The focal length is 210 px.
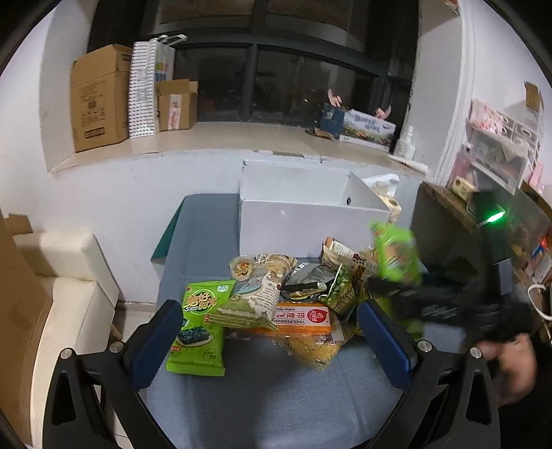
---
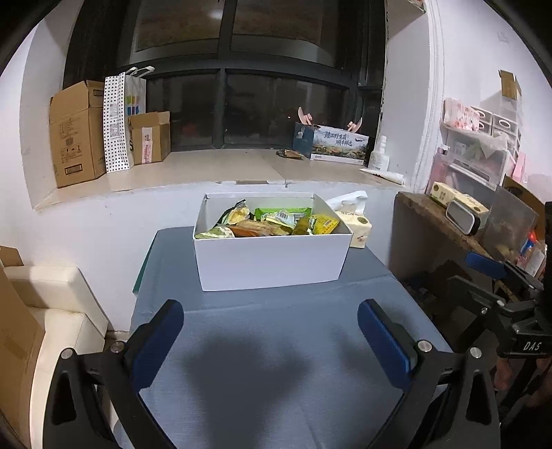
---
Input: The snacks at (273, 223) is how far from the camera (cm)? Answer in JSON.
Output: {"value_cm": 47.5}
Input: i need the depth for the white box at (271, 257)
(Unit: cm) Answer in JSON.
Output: {"value_cm": 37.3}
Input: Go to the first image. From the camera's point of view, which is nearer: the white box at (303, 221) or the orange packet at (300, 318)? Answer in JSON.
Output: {"value": "orange packet"}
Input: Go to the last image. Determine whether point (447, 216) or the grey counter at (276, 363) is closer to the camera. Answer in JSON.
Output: {"value": "grey counter at (276, 363)"}
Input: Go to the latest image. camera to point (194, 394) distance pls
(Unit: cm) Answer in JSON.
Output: {"value_cm": 21.9}
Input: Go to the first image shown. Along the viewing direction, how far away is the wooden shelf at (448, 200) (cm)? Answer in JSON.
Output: {"value_cm": 55.3}
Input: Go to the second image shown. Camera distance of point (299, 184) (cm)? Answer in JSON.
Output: {"value_cm": 61.0}
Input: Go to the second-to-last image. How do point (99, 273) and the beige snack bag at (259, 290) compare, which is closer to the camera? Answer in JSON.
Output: {"value": "beige snack bag at (259, 290)"}
